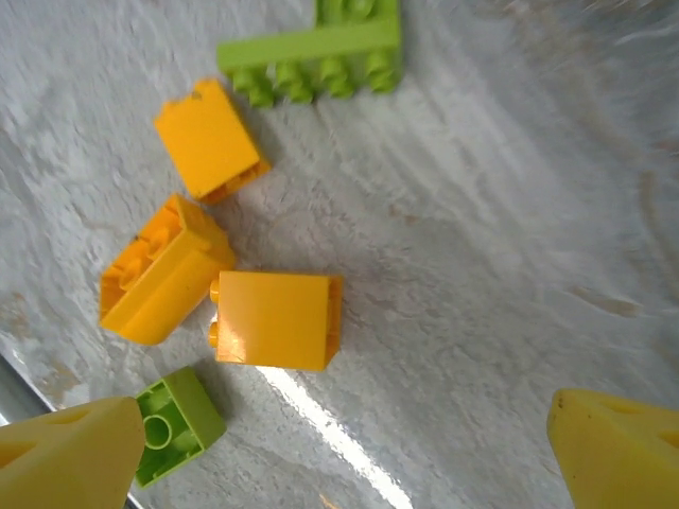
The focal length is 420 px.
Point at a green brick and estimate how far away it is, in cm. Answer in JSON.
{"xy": [337, 58], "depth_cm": 13.8}
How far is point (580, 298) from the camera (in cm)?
15.4
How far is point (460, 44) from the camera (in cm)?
16.1
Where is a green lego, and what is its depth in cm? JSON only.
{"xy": [183, 423], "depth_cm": 16.3}
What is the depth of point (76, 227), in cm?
18.5
